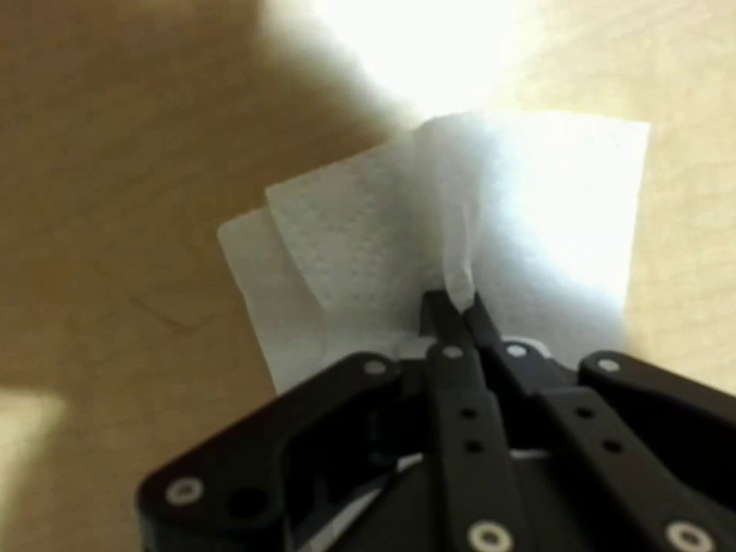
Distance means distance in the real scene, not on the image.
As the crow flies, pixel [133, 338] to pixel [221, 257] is 3.7 cm.
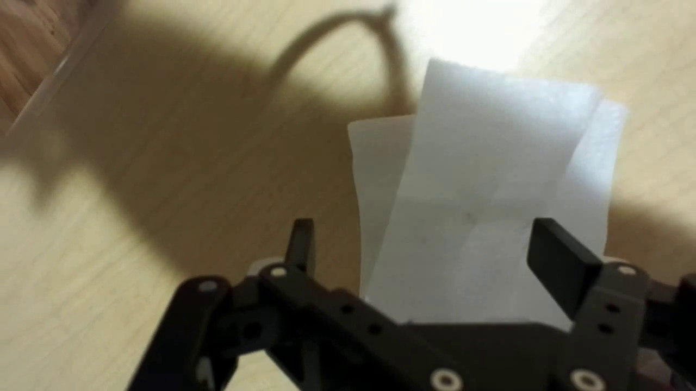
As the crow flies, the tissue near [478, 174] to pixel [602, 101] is 7.1 cm.
